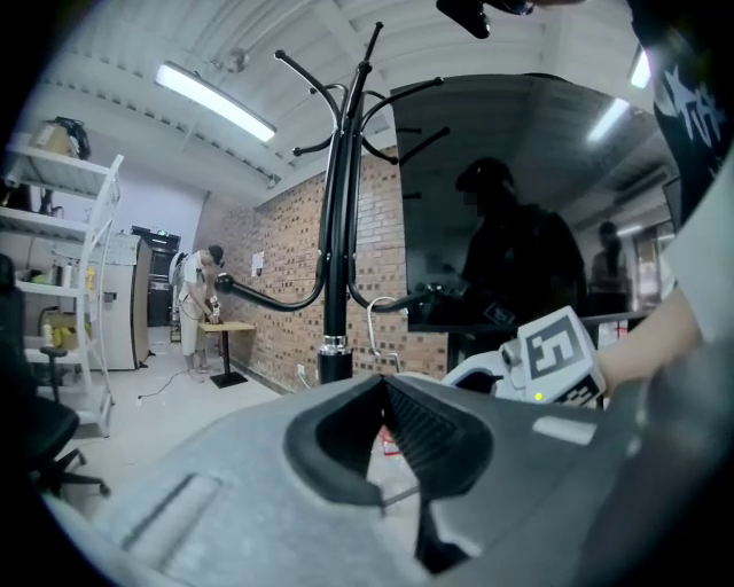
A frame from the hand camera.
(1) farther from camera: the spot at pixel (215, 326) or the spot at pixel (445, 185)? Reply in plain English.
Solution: The spot at pixel (215, 326) sits farther back.
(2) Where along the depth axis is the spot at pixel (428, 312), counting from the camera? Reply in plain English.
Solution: Estimated at 286 mm.
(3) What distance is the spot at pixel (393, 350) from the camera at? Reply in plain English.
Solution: I'd say 1080 mm.
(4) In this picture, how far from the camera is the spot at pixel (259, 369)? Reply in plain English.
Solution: Close to 1666 mm.
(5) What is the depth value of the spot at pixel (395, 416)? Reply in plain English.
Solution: 86 mm.
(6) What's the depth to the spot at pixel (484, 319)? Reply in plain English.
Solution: That's 245 mm.
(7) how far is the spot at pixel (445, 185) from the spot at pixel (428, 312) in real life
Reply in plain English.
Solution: Looks like 238 mm.
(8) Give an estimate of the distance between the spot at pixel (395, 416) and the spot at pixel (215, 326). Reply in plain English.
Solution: 2158 mm
